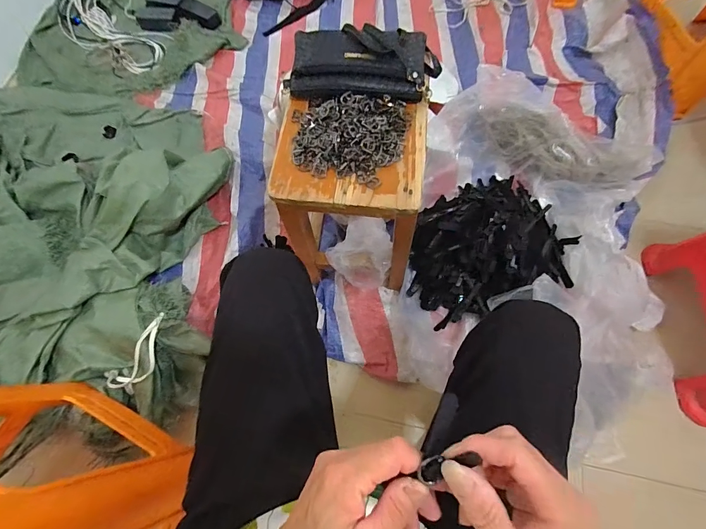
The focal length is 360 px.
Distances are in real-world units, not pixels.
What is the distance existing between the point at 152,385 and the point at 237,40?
1.072 m

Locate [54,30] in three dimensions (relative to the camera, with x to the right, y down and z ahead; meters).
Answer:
(-1.031, -0.808, 1.227)

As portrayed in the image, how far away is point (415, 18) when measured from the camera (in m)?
1.195

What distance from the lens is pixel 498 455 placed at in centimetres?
20.7

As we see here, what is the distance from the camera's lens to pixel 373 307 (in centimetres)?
83.8

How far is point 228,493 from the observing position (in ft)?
1.203

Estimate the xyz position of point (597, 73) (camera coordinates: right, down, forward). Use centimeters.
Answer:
(73.2, -57.3, 106.3)

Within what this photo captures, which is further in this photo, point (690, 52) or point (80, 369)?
point (690, 52)

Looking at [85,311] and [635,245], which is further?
[635,245]

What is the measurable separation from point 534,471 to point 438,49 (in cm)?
125.8

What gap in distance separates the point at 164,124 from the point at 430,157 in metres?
0.756

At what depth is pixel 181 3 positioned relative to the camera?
1.240 m

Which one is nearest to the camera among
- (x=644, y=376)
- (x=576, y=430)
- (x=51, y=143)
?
(x=576, y=430)

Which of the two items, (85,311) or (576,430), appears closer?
(576,430)

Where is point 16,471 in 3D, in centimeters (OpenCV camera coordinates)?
(-69.5, 42.8, 73.4)

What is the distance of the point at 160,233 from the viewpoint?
2.759 ft

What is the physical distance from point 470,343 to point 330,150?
0.327 metres

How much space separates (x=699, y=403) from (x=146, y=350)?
111.7 centimetres

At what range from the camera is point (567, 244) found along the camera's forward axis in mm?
822

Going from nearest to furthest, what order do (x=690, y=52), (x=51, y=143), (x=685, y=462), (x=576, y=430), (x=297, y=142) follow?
(x=297, y=142)
(x=576, y=430)
(x=685, y=462)
(x=690, y=52)
(x=51, y=143)

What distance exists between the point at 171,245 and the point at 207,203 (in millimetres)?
150

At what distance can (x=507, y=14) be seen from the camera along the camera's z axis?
118.4 centimetres

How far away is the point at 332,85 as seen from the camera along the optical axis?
0.561 m
